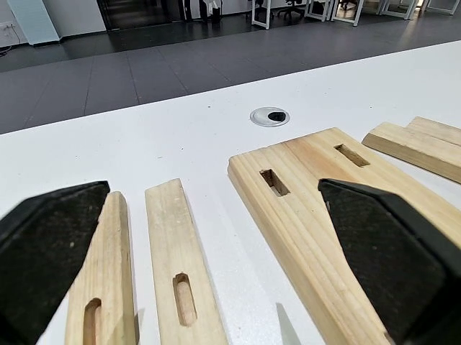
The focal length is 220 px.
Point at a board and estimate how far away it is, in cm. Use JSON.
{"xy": [189, 320], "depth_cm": 14.1}
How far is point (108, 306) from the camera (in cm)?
14.7
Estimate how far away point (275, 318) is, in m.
0.151
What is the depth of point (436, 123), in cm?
29.1
